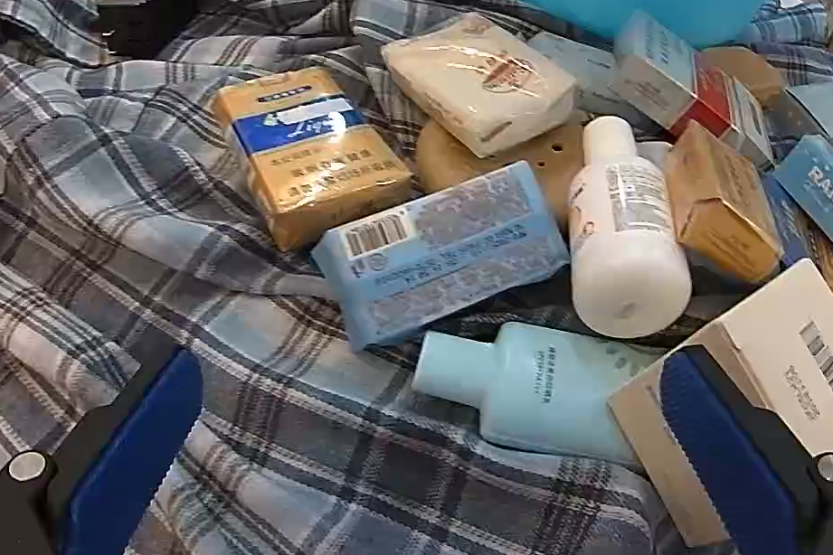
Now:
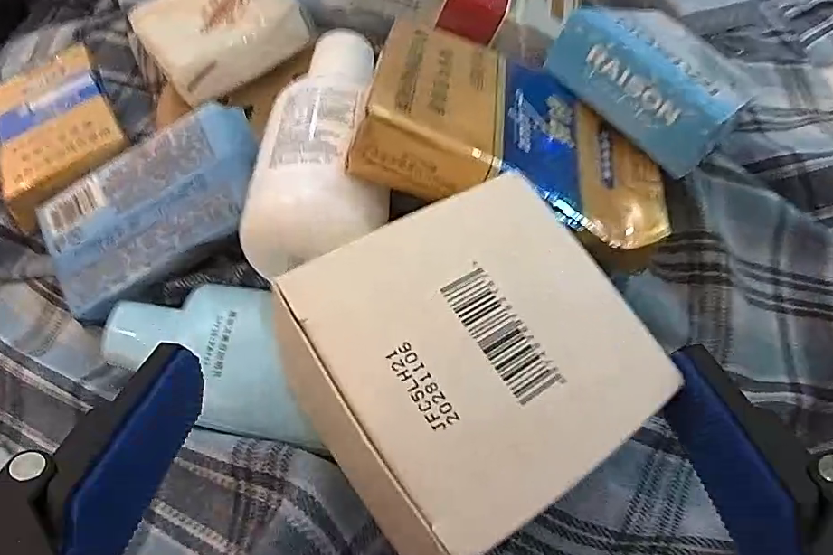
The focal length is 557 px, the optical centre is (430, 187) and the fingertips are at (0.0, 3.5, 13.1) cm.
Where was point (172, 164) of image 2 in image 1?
[489, 210]
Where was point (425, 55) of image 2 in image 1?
[720, 158]
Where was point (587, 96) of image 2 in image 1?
[802, 202]
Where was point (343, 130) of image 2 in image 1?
[665, 207]
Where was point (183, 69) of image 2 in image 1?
[482, 121]
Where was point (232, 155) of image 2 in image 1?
[545, 211]
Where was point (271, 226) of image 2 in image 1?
[615, 279]
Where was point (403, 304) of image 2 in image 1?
[785, 341]
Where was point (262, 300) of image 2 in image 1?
[571, 339]
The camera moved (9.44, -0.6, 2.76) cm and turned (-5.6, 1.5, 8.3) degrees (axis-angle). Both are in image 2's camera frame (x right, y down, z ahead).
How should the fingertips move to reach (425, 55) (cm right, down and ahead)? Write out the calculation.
Same point in image 1: (720, 158)
Lens distortion: too large to triangulate
Estimated depth: about 14.8 cm
Right of the camera = (x - centre x) * depth / focal length = (425 - 430) * 14.8 / 557 = -0.1 cm
Down from the camera = (y - centre y) * depth / focal length = (55 - 187) * 14.8 / 557 = -3.5 cm
Offset = (right, down, depth) - fingertips = (-0.1, -3.5, 14.8) - (0.0, 3.5, 13.1) = (-0.1, -7.0, 1.7) cm
Between the fingers? no
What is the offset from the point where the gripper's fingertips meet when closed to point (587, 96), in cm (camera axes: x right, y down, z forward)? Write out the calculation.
Same point in image 1: (802, 202)
Lens distortion: too large to triangulate
Estimated depth: about 16.1 cm
Right of the camera: about 4.7 cm
Down from the camera: about -2.7 cm
Offset = (right, down, depth) - fingertips = (4.7, -2.7, 16.1) - (0.0, 3.5, 13.1) = (4.7, -6.2, 3.0) cm
Between the fingers? no
